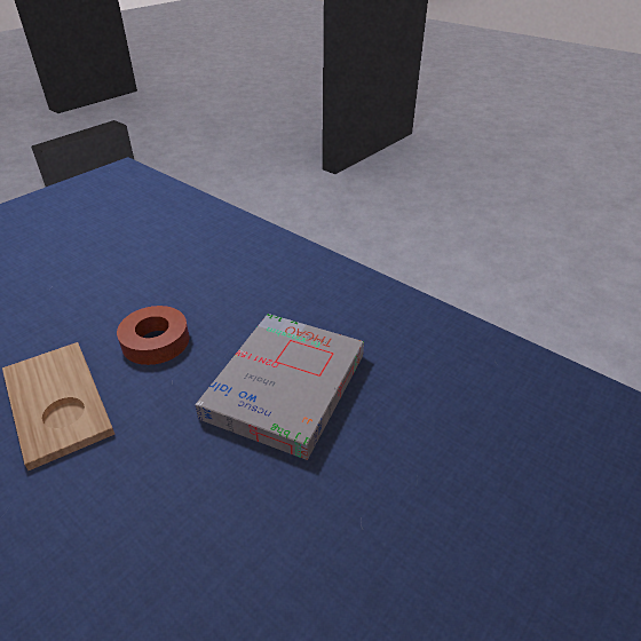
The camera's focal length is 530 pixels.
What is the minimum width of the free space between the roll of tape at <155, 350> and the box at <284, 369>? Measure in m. 0.06
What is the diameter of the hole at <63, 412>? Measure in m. 0.03
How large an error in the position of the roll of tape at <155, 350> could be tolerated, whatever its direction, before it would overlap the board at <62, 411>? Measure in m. 0.03
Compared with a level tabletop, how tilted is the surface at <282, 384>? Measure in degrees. 0
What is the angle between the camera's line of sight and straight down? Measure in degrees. 50
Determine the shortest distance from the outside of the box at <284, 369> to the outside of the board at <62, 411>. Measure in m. 0.07
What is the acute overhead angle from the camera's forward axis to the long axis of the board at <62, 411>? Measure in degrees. 32
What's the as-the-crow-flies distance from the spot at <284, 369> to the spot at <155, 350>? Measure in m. 0.12
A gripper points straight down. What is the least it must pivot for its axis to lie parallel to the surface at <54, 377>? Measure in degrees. 90
